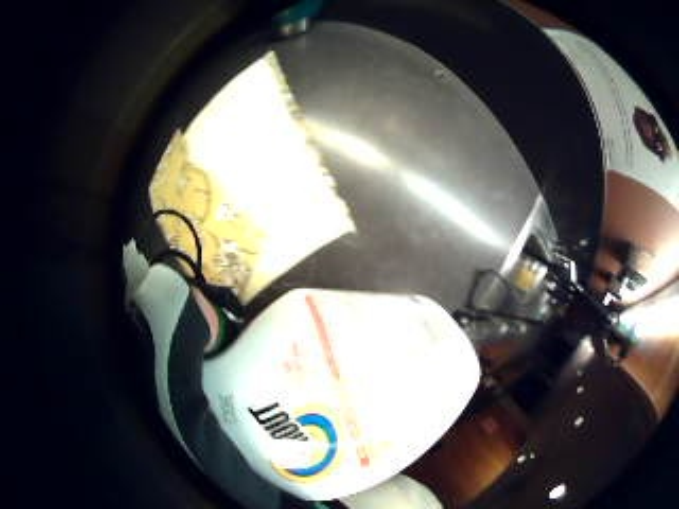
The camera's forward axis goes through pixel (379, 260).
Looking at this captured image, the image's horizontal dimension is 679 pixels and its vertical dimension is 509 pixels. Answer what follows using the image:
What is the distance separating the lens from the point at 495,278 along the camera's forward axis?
423mm

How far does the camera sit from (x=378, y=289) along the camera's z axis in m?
0.33

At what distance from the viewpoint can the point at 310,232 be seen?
0.25 meters
